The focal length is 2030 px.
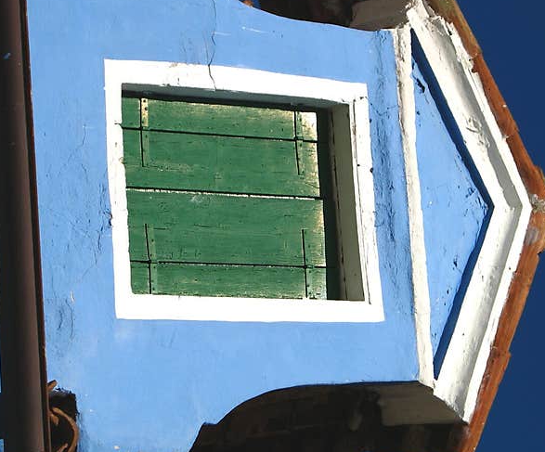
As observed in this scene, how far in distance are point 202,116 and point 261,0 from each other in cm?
137

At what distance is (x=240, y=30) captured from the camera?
10.6 m

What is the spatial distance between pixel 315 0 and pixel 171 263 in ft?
6.77

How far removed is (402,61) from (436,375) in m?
1.71

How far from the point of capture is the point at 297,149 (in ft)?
35.3

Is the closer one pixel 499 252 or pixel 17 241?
pixel 17 241

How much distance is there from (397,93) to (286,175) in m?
0.81

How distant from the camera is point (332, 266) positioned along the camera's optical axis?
10721 mm

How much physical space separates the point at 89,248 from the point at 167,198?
0.64 metres

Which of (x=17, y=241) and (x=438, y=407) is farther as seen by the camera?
(x=438, y=407)

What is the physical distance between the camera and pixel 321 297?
34.8 ft

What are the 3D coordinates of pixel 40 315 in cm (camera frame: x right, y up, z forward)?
(-107, -41, 932)

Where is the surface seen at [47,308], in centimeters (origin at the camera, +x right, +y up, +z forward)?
(-107, -39, 969)

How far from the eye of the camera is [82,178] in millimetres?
9943

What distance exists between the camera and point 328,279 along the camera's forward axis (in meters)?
10.7

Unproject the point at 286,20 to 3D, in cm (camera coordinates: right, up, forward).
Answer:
(7, 108, 1074)

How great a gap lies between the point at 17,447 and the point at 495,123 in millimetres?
3618

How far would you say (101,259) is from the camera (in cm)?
989

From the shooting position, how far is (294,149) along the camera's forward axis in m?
10.8

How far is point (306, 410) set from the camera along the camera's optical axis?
11.6m
